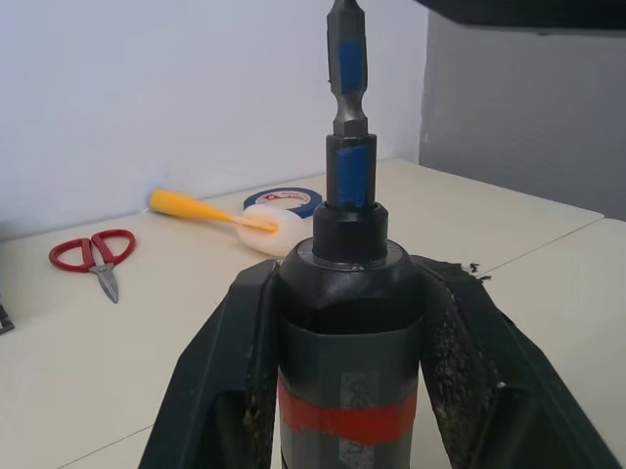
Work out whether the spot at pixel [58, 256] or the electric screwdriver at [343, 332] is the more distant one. spot at pixel [58, 256]
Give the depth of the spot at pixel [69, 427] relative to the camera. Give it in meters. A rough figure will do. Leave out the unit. 0.23
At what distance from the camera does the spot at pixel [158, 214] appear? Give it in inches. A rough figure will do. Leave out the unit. 22
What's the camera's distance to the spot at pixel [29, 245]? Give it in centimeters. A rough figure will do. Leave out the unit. 48
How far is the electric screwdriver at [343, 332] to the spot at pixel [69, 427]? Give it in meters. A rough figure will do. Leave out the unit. 0.24
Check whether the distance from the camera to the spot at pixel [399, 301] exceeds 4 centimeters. yes
